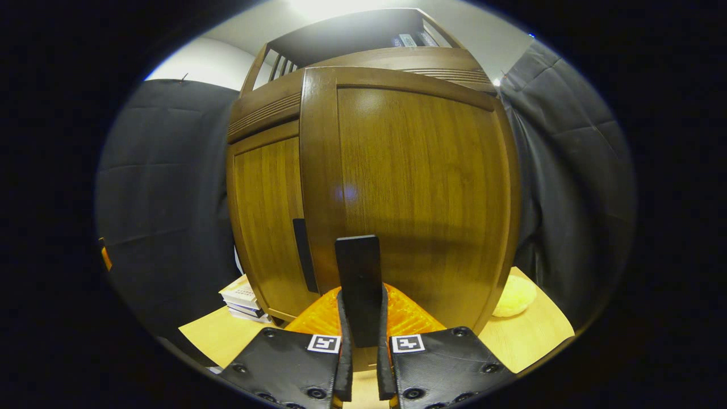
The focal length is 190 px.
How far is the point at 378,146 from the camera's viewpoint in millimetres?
144

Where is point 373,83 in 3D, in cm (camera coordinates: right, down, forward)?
(0.8, -13.1, 13.2)

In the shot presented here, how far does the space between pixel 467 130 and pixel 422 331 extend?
0.630 ft

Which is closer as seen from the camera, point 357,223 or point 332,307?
point 332,307

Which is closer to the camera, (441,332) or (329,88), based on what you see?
(441,332)

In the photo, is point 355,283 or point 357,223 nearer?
point 355,283

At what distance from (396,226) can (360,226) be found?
3.1cm

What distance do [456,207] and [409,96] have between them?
128 millimetres

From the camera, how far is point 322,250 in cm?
14.5

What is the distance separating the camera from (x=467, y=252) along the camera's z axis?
0.169m

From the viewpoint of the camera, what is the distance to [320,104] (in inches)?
5.15

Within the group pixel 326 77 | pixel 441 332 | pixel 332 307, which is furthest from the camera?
pixel 326 77

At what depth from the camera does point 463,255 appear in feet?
0.554

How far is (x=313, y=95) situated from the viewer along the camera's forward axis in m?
0.128

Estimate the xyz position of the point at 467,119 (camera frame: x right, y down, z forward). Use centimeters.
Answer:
(10.6, -10.5, 14.6)

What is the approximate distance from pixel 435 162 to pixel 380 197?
0.062m

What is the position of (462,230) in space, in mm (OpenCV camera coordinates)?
(97, 25, 163)

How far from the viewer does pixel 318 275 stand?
5.79 inches

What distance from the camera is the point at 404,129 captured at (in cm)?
14.2

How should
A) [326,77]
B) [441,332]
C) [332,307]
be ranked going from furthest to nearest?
[326,77] > [332,307] > [441,332]

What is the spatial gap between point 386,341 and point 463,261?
0.144 meters

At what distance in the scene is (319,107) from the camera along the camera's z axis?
0.131 m

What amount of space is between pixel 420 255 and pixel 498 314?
48.8cm
